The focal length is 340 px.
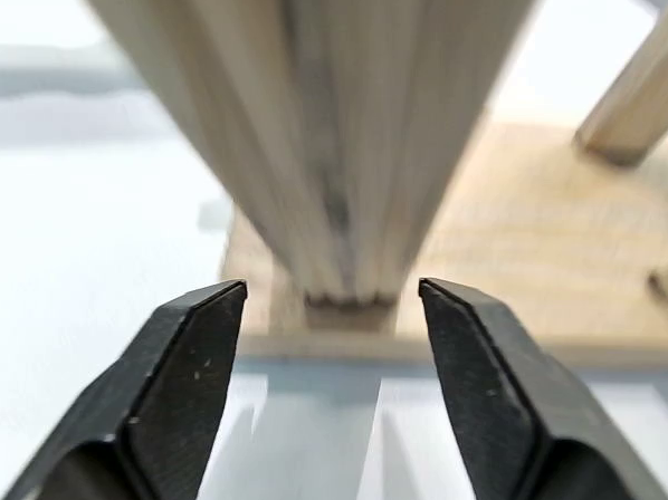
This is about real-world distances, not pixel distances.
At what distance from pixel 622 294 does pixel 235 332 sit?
143 mm

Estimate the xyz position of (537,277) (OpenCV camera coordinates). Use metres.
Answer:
(0.079, 0.011, 0.131)

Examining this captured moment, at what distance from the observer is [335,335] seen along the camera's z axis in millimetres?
127

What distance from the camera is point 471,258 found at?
0.442ft

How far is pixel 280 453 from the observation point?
4.56 inches

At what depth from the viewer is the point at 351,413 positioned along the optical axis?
12.4cm

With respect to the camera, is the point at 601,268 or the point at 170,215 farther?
the point at 170,215

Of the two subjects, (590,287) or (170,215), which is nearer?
(590,287)

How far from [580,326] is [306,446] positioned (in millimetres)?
107

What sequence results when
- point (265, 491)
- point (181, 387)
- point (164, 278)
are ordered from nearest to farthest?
point (181, 387) < point (265, 491) < point (164, 278)

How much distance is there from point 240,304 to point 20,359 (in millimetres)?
108

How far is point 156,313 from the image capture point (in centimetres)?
7.1

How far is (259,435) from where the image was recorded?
0.119m

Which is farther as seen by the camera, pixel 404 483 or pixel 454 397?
pixel 404 483

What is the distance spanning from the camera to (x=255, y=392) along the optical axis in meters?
0.127

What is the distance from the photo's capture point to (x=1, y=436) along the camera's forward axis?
0.379 ft

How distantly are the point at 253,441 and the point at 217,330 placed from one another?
0.201 ft

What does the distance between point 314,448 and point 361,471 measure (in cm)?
1.8

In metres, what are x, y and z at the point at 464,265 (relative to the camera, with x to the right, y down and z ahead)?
(0.052, 0.006, 0.134)

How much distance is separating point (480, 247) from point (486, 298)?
2.73 inches

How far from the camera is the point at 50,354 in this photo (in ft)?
0.441

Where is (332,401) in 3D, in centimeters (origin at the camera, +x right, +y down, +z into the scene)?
(-0.1, 5.8, 12.6)

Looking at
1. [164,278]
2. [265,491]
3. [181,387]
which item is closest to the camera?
[181,387]
